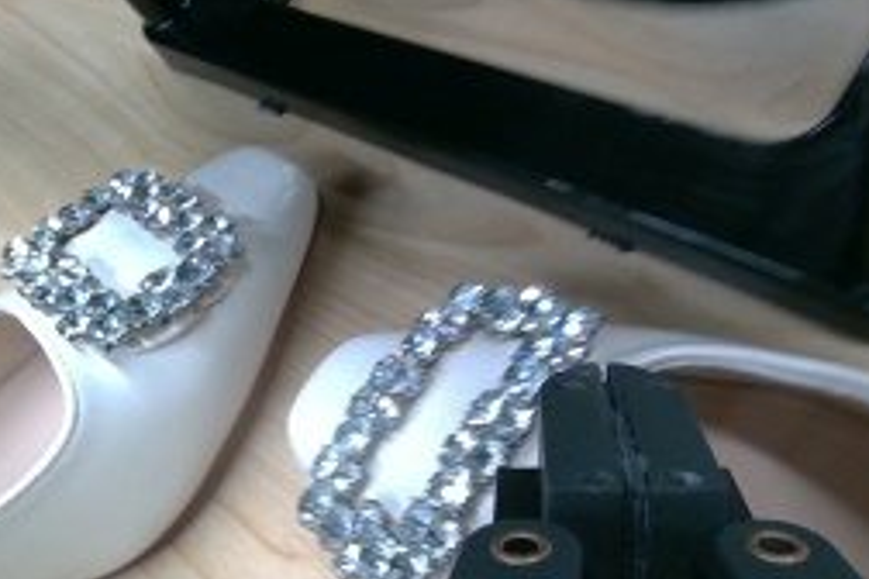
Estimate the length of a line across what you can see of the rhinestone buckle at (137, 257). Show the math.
True size ≈ 4.1 cm
Edges: (50, 316), (214, 207)
Size in pixels = √((214 − 50)² + (316 − 207)²) = 197 px
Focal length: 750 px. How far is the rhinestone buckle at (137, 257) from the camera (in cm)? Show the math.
Depth = focal length × true size / size in pixels = 750 × 4.1 / 197 = 15.6 cm
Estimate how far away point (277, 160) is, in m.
0.185
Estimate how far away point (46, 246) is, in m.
0.170
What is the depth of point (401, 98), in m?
0.201
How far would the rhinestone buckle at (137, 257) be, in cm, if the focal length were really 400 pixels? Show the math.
Depth = focal length × true size / size in pixels = 400 × 4.1 / 197 = 8.3 cm
